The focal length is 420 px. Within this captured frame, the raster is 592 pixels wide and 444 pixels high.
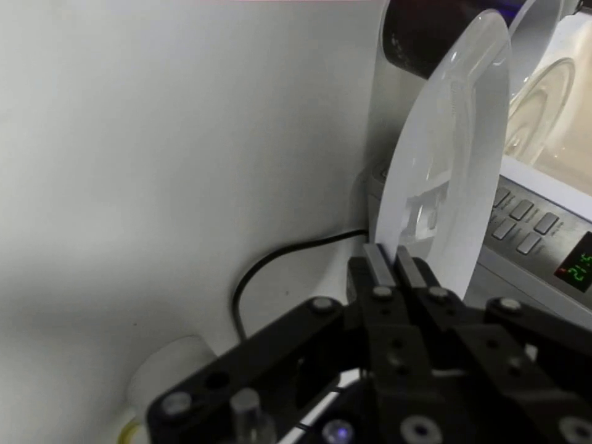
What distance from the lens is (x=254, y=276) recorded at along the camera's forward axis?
0.40 m

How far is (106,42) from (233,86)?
8.1 cm

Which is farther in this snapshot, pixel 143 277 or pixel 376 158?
pixel 376 158

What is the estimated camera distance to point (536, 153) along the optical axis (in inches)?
26.53

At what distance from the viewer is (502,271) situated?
347 mm

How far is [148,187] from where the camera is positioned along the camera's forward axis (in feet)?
0.85

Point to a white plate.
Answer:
(446, 154)

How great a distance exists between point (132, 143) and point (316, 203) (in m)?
0.20

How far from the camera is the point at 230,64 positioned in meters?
0.25

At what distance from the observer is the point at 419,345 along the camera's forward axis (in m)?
0.09

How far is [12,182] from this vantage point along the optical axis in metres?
0.21

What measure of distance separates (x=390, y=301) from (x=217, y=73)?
187mm

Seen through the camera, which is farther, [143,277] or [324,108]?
[324,108]

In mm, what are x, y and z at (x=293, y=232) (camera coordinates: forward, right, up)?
(400, -2, -10)

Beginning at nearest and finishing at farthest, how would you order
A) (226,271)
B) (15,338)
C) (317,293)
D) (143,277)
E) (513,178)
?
(15,338)
(143,277)
(226,271)
(513,178)
(317,293)

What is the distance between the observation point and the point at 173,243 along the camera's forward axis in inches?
11.89

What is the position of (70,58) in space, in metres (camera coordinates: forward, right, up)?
(0.194, -0.103, 0.075)
